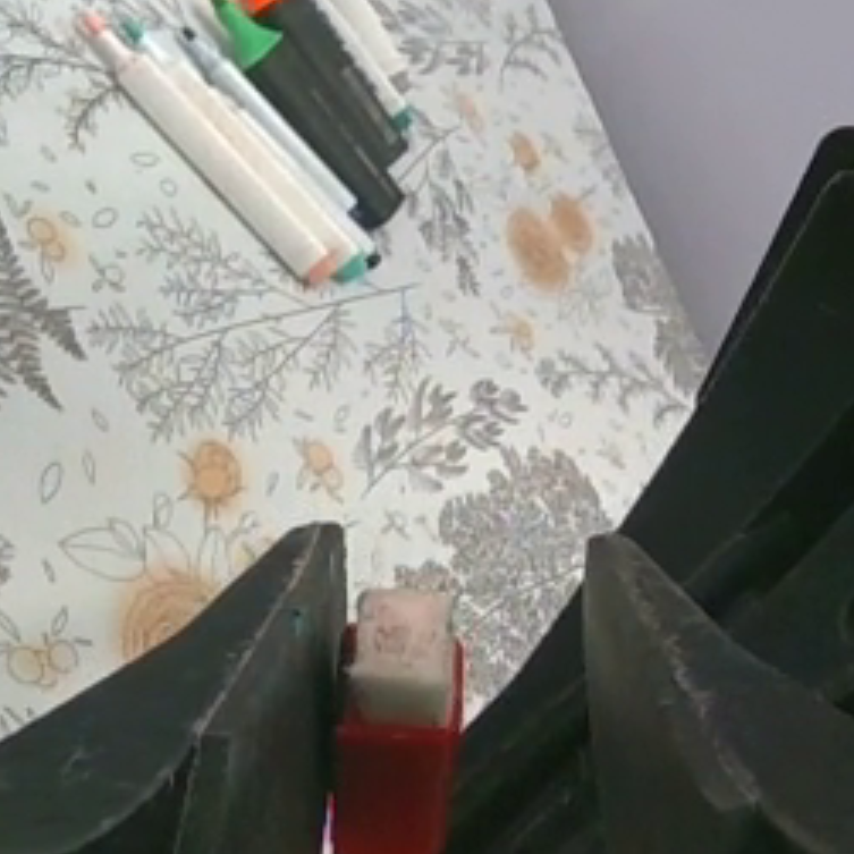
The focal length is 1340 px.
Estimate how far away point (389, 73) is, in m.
0.526
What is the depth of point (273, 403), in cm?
41.7
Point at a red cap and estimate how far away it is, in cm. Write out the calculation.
Location: (392, 767)
Edge pixels: (339, 758), (451, 768)
Apparent size = sqrt((451 - 339)**2 + (768 - 758)**2) = 112 px
True size ~ 1.1 cm
Distance = focal length * true size / apparent size = 1340 * 1.1 / 112 = 13.2 cm
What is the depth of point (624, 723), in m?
0.117
